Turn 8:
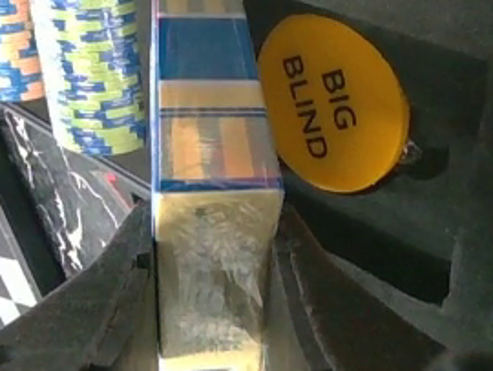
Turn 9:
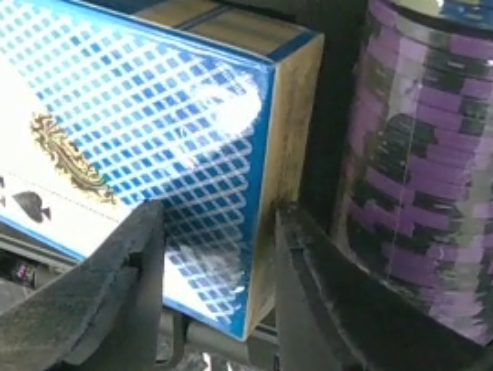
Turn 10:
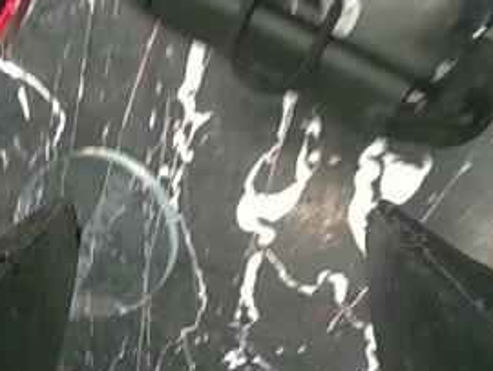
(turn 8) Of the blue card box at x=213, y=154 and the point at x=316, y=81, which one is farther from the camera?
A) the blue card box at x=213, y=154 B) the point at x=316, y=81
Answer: B)
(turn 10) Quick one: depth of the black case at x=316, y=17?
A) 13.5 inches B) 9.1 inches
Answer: B)
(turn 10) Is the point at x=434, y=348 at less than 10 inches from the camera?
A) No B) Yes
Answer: B)
